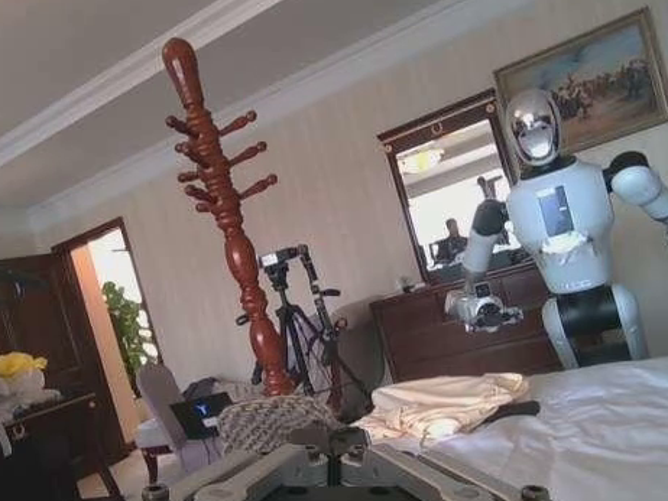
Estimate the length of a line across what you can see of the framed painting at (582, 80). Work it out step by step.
Real size ≈ 59.3 cm
Edges: (570, 40), (603, 142)
Size in pixels = √((603 - 570)² + (142 - 40)²) = 107 px
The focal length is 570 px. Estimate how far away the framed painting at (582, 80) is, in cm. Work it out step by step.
Distance = focal length · real size / size in pixels = 570 · 59.3 / 107 = 315.9 cm
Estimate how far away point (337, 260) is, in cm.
395.7
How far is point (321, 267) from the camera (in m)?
4.025
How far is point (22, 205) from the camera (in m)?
5.140
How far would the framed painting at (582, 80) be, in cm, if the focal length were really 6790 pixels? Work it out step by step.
Distance = focal length · real size / size in pixels = 6790 · 59.3 / 107 = 3763.1 cm
